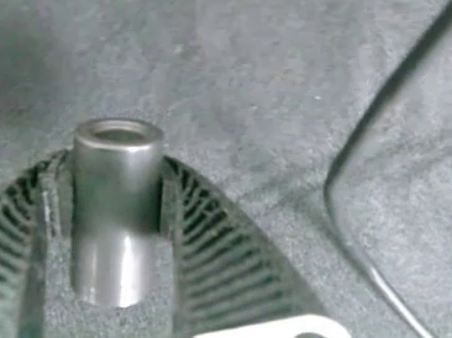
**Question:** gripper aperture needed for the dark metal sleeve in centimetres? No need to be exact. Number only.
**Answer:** 2

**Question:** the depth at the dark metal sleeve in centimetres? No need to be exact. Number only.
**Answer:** 12

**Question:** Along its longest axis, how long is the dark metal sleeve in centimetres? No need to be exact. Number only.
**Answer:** 4

